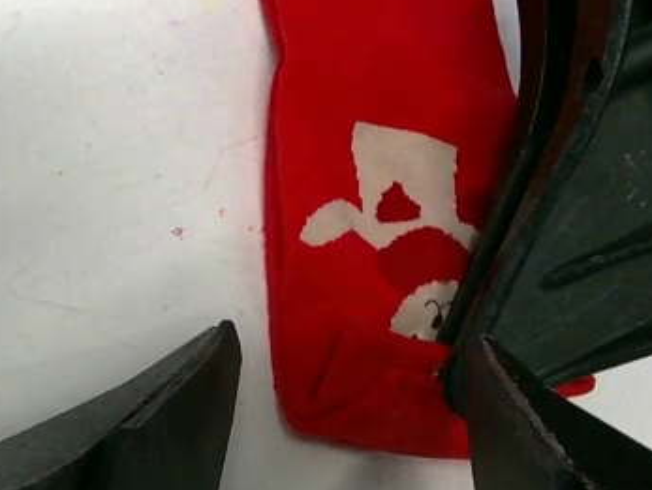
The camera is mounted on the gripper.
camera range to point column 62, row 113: 6.0 inches.
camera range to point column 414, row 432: 6.6 inches.
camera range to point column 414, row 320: 7.0 inches.
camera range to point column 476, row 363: 5.2 inches.
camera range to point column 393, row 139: 7.5 inches.
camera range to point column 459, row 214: 7.6 inches.
